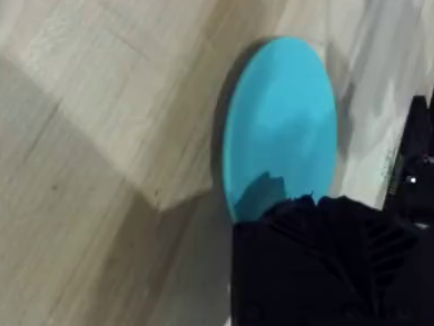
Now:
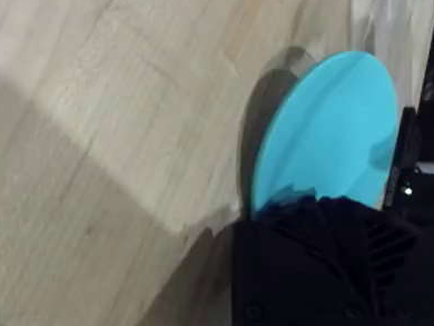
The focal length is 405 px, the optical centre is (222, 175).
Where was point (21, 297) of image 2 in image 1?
out of view
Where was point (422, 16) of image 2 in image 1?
out of view
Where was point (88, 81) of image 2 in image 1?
[53, 49]
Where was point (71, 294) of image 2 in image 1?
[37, 244]
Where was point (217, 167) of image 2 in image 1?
[192, 140]
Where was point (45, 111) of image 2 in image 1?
[9, 75]
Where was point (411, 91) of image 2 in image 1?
[422, 81]
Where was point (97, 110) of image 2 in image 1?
[63, 77]
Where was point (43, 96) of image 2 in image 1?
[8, 60]
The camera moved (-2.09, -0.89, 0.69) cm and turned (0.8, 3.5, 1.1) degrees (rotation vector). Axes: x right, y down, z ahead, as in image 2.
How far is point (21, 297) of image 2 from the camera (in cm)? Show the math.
Same point in image 1: out of view, so can't triangulate
Depth ≈ 9.7 cm
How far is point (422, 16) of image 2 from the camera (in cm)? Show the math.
Same point in image 1: out of view, so can't triangulate
Depth ≈ 47.9 cm
